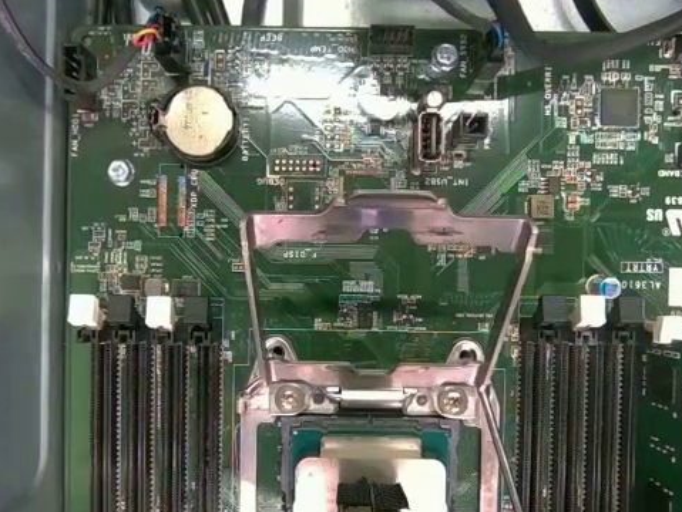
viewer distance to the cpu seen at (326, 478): 6.1 in
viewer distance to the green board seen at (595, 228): 6.6 in
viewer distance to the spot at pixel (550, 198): 6.6 in
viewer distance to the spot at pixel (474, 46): 6.7 in
